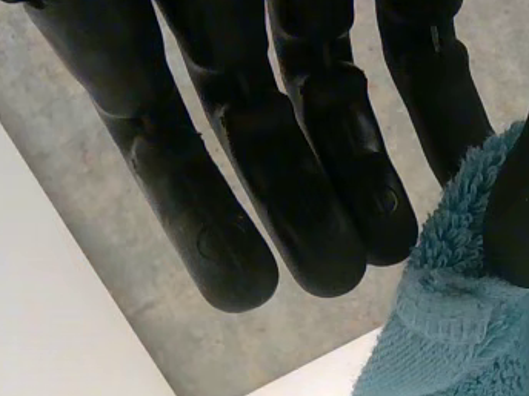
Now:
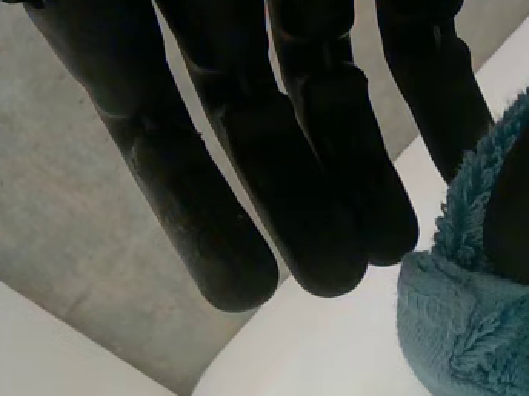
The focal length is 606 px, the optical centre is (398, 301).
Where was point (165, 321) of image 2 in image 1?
[208, 350]
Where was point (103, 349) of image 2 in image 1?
[147, 354]
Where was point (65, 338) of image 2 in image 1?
[120, 333]
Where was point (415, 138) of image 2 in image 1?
hidden
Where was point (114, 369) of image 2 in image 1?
[148, 375]
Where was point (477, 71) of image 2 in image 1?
out of view
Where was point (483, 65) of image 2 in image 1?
out of view
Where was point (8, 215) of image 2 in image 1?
[122, 217]
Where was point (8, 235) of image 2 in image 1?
[115, 233]
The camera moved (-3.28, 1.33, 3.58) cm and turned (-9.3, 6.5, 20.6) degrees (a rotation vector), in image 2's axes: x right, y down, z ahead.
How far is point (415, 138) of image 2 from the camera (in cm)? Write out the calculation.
Same point in image 1: hidden, so can't triangulate
Depth by eye ~ 61.0 cm
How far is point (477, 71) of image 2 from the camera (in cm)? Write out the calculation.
Same point in image 1: out of view, so can't triangulate
Depth by eye ~ 60.5 cm
